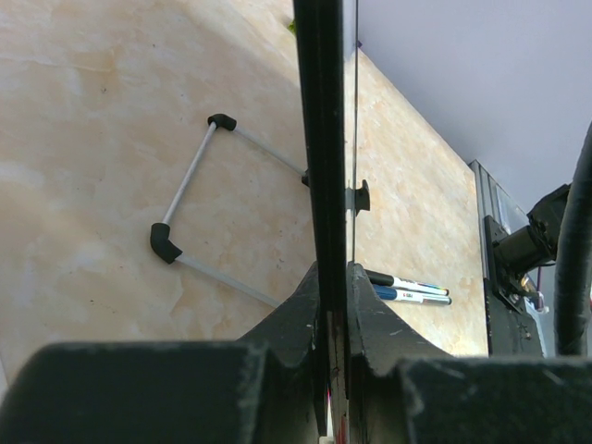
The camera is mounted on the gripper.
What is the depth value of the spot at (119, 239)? Close to 232 millimetres.
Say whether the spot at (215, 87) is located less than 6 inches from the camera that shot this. Nope.
